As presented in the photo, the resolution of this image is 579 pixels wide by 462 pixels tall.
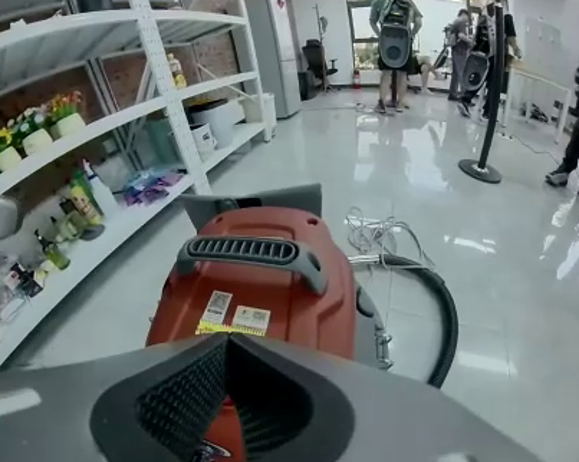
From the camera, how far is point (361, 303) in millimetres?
255

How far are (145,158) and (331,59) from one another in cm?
459.3

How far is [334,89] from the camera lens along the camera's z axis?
14.702 feet

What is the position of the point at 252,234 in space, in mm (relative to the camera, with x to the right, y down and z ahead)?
(-41, 4, 237)

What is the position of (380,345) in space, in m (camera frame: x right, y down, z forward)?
(0.106, 0.125, 0.230)

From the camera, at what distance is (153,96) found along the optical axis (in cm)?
85.3

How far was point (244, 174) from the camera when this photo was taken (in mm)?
1357

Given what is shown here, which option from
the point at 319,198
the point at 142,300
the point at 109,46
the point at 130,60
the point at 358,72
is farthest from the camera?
the point at 358,72

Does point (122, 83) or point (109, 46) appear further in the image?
point (122, 83)

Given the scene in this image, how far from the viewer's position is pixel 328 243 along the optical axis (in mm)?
230

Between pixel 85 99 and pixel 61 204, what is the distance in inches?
27.05

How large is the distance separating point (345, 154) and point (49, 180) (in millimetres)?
1845

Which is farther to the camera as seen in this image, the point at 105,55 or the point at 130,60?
the point at 130,60

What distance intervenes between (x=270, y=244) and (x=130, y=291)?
2.556 ft

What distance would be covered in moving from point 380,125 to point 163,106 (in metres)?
1.931

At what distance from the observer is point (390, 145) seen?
1568 mm

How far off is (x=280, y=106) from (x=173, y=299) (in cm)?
265.3

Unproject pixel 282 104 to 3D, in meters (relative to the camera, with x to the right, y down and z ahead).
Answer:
(-0.027, -1.463, 2.340)

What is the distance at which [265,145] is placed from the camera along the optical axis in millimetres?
1772

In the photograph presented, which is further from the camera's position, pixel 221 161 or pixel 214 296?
pixel 221 161

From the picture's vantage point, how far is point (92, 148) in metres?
0.926

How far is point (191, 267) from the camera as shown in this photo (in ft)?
0.642

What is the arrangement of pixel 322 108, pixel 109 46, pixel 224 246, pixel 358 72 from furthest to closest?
1. pixel 358 72
2. pixel 322 108
3. pixel 109 46
4. pixel 224 246
